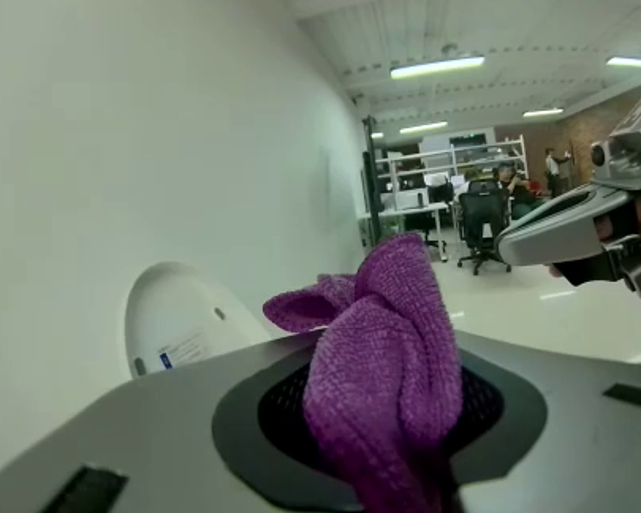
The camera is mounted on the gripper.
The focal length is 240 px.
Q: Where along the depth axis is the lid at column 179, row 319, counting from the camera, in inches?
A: I'd estimate 22.6 inches.
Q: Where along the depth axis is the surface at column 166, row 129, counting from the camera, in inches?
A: I'd estimate 26.9 inches.
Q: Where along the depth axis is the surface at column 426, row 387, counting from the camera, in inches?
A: I'd estimate 2.5 inches.
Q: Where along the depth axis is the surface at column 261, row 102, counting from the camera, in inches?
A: I'd estimate 48.5 inches.
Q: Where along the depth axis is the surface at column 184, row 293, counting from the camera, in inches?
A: I'd estimate 23.9 inches.
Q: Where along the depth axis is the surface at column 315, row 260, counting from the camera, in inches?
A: I'd estimate 70.3 inches.
